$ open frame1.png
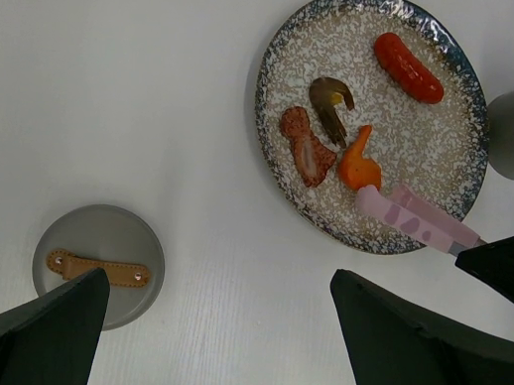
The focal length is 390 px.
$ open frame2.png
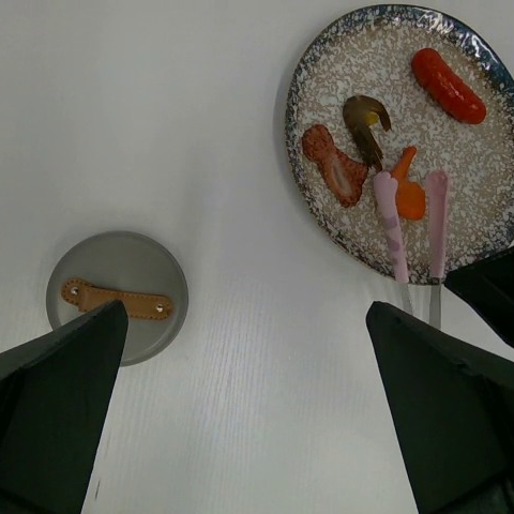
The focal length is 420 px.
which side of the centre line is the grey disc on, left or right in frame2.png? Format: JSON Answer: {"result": "left"}
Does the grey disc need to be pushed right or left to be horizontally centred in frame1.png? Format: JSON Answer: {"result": "right"}
